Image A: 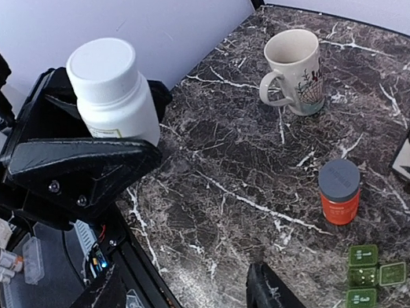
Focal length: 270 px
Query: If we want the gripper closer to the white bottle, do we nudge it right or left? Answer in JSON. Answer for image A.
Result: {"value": "left"}
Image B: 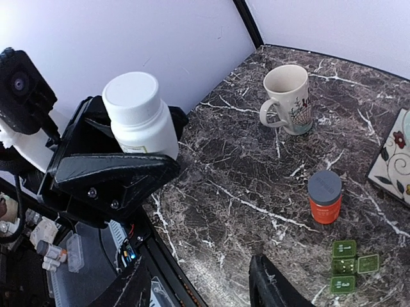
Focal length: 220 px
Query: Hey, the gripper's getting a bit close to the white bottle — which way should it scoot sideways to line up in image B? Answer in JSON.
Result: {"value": "left"}
